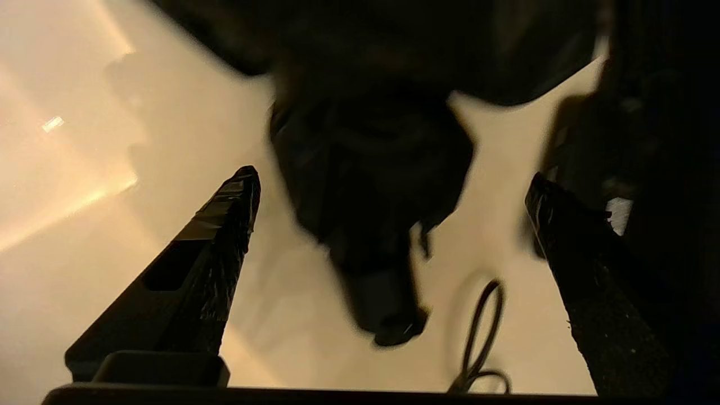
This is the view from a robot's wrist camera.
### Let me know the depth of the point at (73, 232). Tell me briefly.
I'd say 22.8 cm.

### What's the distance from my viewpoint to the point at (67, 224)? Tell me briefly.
Roughly 22.5 cm from the viewpoint.

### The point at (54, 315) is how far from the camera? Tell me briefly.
The camera is 24.0 cm from the point at (54, 315).

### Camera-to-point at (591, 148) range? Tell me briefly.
It's roughly 24.5 cm from the lens.

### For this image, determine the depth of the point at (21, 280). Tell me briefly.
About 22.4 cm.

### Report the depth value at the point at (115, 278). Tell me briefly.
24.7 cm or so.

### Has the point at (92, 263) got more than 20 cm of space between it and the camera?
yes

